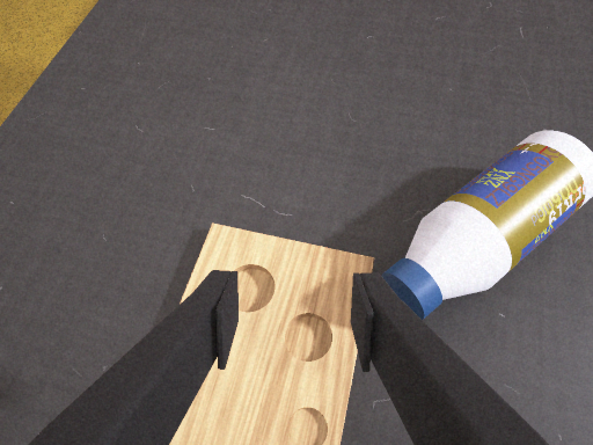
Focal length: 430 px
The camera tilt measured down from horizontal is 60°.
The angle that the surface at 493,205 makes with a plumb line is 86°.
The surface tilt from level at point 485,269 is 55°.
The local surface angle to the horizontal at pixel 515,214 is 20°.
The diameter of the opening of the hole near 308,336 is 26 mm.
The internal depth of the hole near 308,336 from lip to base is 6 mm.
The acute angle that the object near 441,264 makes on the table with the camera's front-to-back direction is 55°.
